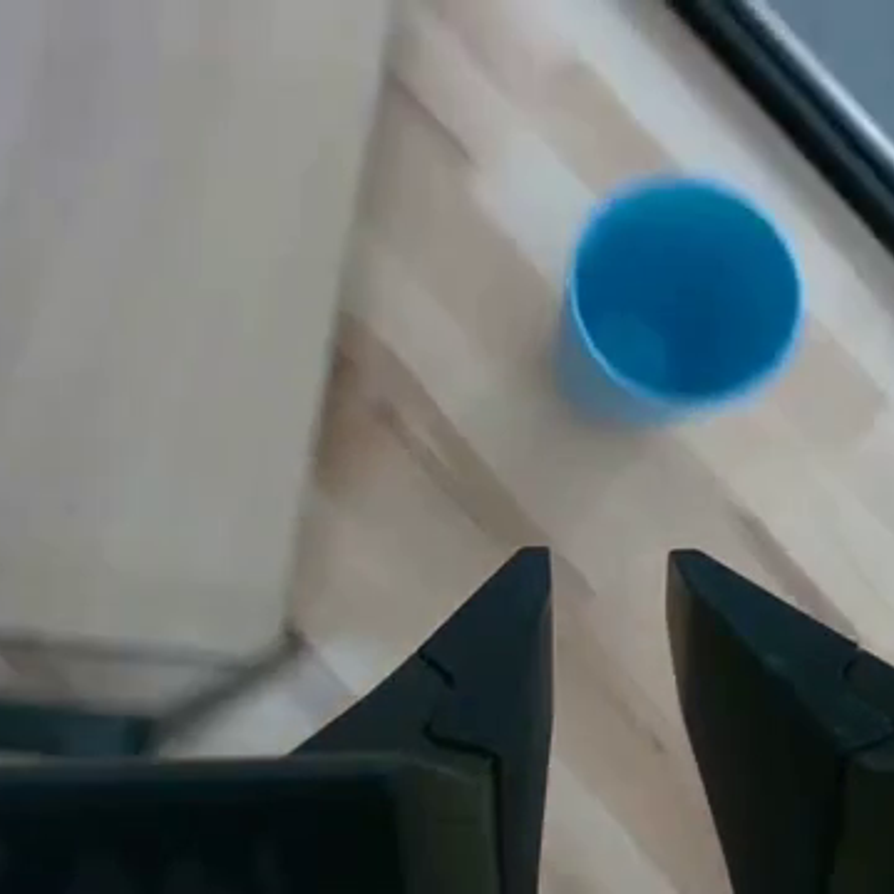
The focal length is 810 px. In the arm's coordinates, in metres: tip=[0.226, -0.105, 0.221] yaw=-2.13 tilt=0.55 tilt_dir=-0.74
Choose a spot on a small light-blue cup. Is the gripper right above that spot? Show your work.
Small light-blue cup: pixel (686, 301)
Where the gripper would land: (517, 588)
Error right in the image ≈ 0.067 m
Error up in the image ≈ 0.117 m
Image right, in the arm's axes = (cos(yaw), sin(yaw)) = (cos(-2.13), sin(-2.13)) = (-0.531, -0.848)
Image up, in the arm's axes = (-sin(yaw), cos(yaw)) = (0.848, -0.531)
Move = error right · image right + error up · image up = 0.067 · (-0.531, -0.848) + 0.117 · (0.848, -0.531) = (0.064, -0.119) m
New position = tip + move = (0.226, -0.105) + (0.064, -0.119) = (0.290, -0.224) m
Distance to move = √(0.064² + (-0.119)²) = 0.135 m
Lined up (within 0.02 m)? 0.135 ≥ 0.02, so no
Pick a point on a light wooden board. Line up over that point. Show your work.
Light wooden board: pixel (63, 170)
Where the gripper would land: (517, 588)
Error right in the image ≈ -0.171 m
Error up in the image ≈ 0.149 m
Image right, in the arm's axes = (cos(yaw), sin(yaw)) = (cos(-2.13), sin(-2.13)) = (-0.531, -0.848)
Image up, in the arm's axes = (-sin(yaw), cos(yaw)) = (0.848, -0.531)
Move = error right · image right + error up · image up = -0.171 · (-0.531, -0.848) + 0.149 · (0.848, -0.531) = (0.217, 0.066) m
New position = tip + move = (0.226, -0.105) + (0.217, 0.066) = (0.443, -0.039) m
Distance to move = √(0.217² + 0.066²) = 0.227 m
Lined up before the move (within 0.02 m)? 0.227 ≥ 0.02, so no
